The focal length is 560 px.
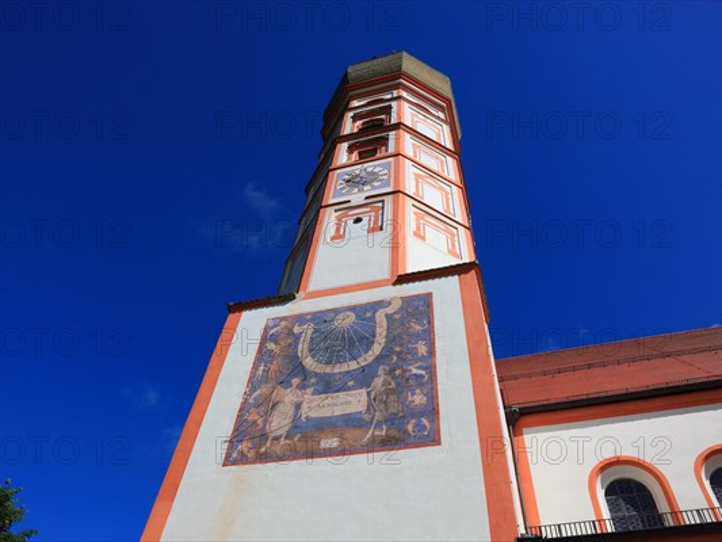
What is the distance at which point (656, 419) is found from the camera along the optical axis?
9421 mm

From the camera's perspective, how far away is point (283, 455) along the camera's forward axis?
24.8 feet

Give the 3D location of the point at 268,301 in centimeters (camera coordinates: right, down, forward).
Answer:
(-177, 58, 1073)

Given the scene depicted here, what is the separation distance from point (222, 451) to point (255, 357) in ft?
6.29

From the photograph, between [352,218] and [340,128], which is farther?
[340,128]

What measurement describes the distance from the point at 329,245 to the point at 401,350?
13.1 ft

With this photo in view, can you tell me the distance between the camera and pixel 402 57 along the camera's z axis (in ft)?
64.1

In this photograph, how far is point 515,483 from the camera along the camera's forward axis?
25.3ft

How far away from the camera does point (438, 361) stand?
8302 millimetres

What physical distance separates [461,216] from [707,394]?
645 centimetres

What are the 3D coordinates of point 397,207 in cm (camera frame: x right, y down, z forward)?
(80, -139, 1242)

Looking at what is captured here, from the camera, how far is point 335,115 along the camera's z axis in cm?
1953

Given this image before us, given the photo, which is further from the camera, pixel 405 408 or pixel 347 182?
pixel 347 182

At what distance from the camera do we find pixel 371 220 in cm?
1239

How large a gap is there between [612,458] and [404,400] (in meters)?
3.81

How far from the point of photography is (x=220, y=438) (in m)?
8.19

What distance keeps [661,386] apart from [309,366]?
6.22 meters

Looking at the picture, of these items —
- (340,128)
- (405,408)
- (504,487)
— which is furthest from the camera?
(340,128)

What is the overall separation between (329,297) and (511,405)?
13.3 feet

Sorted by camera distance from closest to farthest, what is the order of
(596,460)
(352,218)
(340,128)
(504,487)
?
(504,487)
(596,460)
(352,218)
(340,128)

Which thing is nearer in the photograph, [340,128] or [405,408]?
[405,408]

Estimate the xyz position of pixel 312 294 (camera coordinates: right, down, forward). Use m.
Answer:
(-0.92, 0.45, 10.58)

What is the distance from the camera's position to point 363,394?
8.12 metres
